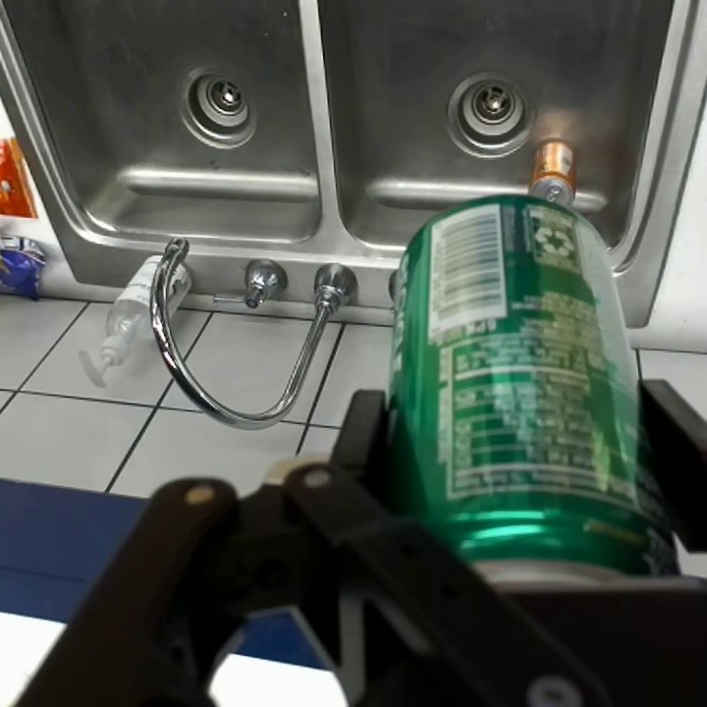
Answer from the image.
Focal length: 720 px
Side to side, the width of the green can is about 2.0 inches.
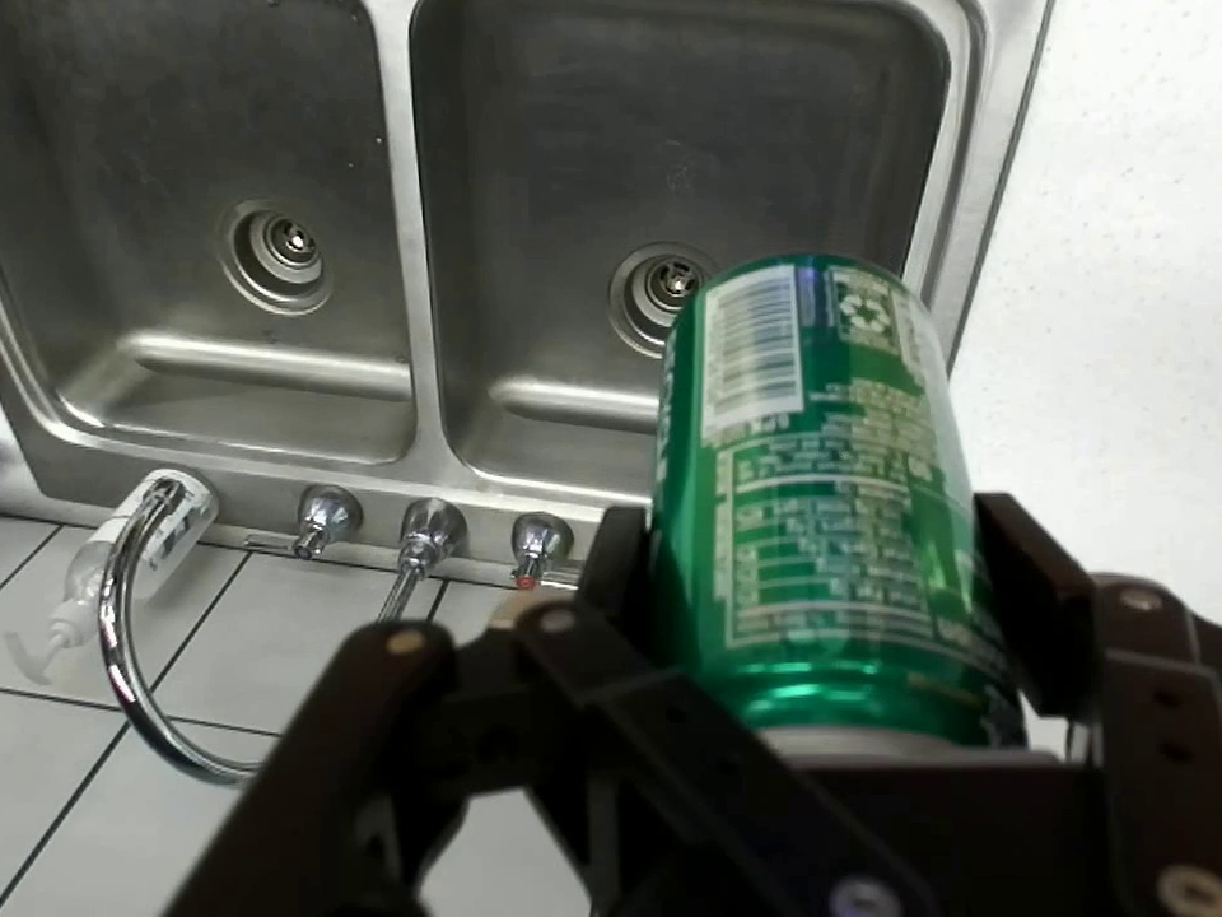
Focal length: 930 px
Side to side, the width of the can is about 2.1 inches.
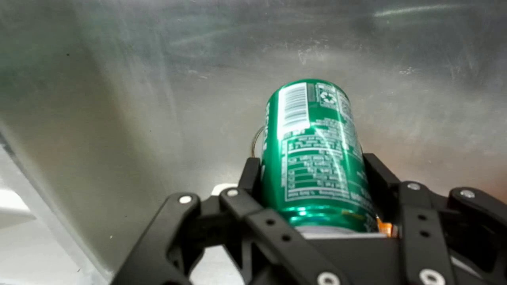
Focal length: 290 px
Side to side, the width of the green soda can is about 2.1 inches.
